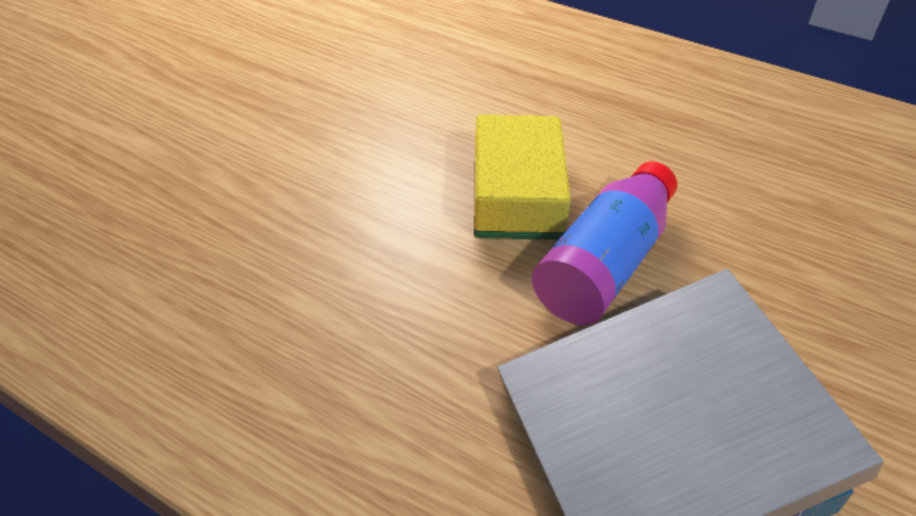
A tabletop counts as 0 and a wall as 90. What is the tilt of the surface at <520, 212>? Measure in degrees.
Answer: 90°
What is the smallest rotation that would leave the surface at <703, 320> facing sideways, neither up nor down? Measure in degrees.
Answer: 76°
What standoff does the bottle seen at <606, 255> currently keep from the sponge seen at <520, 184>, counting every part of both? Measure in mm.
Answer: 9 millimeters
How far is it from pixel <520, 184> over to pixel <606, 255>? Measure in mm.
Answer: 86 millimeters
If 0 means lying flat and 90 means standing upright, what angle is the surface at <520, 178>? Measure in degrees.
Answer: 0°
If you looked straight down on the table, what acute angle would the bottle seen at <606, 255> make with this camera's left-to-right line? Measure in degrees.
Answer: 55°
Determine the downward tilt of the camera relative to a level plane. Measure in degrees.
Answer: 45°
